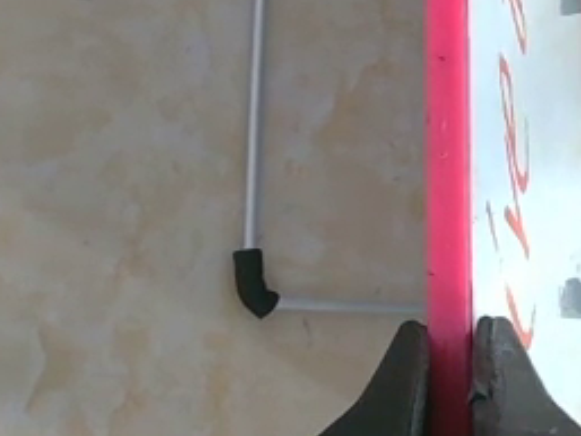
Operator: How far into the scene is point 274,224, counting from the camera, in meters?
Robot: From the lens, point 274,224 is about 0.379 meters away.
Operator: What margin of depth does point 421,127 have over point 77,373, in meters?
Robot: Relative to point 77,373, point 421,127 is further back by 0.070 meters.
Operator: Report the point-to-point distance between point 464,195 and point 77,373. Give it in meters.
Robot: The real-world distance between point 464,195 and point 77,373 is approximately 0.226 meters.
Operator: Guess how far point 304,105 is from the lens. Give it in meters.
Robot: The estimated depth of point 304,105 from the camera is 0.392 meters.
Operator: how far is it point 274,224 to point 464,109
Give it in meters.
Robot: Going straight from point 274,224 to point 464,109 covers 0.236 meters.
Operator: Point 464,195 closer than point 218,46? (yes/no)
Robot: Yes
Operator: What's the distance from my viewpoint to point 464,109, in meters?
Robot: The photo places point 464,109 at a depth of 0.146 meters.
